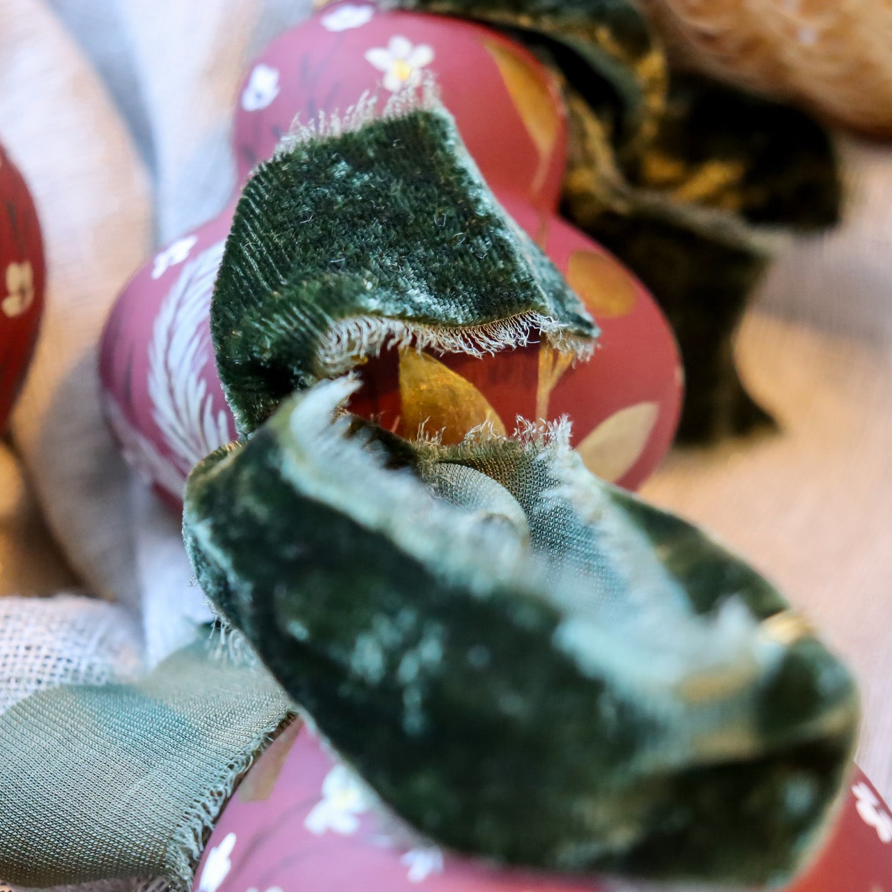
Query: In this picture, how far from the camera is the green velvet ribbon at (x=489, y=553)? A rough figure will do.
Result: approx. 104mm
